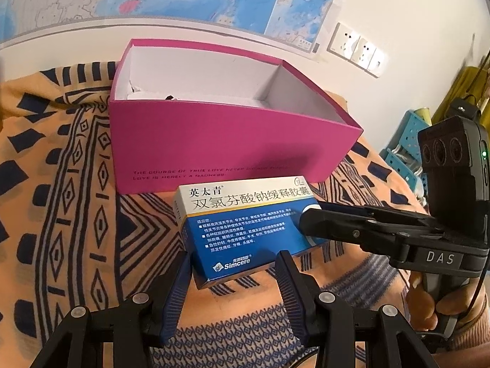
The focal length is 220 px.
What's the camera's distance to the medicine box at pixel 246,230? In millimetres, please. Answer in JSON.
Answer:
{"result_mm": 130}
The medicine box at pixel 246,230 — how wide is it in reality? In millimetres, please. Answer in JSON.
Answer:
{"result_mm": 60}
